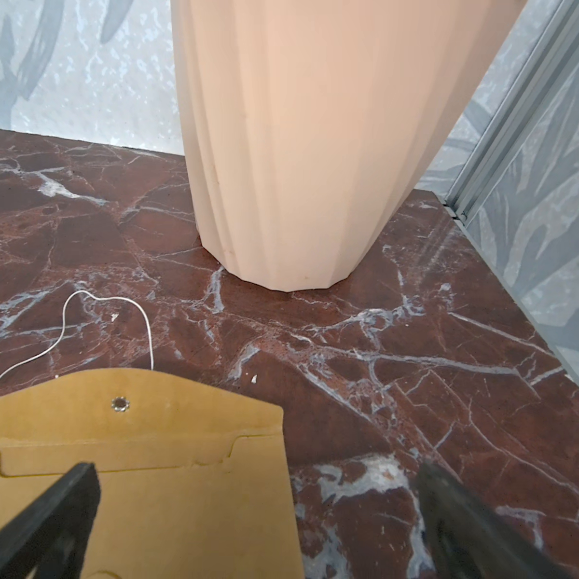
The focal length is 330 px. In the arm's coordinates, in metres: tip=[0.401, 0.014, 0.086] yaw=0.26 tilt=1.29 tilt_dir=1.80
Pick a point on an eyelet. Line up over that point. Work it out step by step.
Eyelet: at (119, 404)
Going straight down, the gripper lands at: (235, 544)
Offset right in the picture ≈ -0.063 m
Offset up in the picture ≈ 0.048 m
Picture right, in the arm's axes = (cos(yaw), sin(yaw)) = (cos(0.26), sin(0.26)) = (0.966, 0.257)
Picture up, in the arm's axes = (-sin(yaw), cos(yaw)) = (-0.257, 0.966)
Move = offset right × picture right + offset up × picture up = -0.063 × (0.966, 0.257) + 0.048 × (-0.257, 0.966) = (-0.073, 0.030) m
Goal = tip + move = (0.401, 0.014) + (-0.073, 0.030) = (0.328, 0.044) m
Distance to move = √((-0.073)² + 0.030²) = 0.079 m
Lined up before moving (within 0.02 m)? 0.079 ≥ 0.02, so no
